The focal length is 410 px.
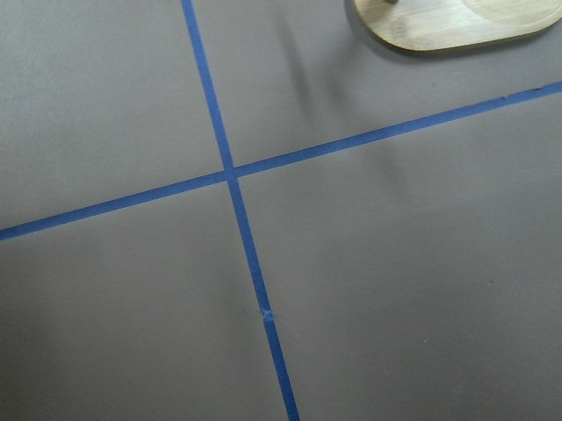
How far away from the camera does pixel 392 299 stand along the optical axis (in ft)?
1.231

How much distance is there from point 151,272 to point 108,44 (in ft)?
0.725

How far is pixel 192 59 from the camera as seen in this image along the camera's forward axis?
38.7cm

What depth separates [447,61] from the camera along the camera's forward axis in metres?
0.383

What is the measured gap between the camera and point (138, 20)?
38.9cm

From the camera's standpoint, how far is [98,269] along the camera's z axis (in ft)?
1.245

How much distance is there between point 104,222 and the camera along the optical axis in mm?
381

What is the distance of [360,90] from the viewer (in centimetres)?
38.3

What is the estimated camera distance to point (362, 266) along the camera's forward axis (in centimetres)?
37.7

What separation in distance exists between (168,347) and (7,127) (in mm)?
258

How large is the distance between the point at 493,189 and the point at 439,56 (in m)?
0.135

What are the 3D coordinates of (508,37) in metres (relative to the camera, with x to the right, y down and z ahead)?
(0.210, -0.162, 0.375)

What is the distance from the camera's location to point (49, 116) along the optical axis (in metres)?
0.386

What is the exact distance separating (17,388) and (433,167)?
437 mm

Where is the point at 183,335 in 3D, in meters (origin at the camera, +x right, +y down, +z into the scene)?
(-0.090, 0.113, 0.376)

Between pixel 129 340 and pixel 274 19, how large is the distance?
33.0 centimetres

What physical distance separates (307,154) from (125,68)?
7.54 inches

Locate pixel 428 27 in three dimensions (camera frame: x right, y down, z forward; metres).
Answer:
(0.136, -0.171, 0.375)
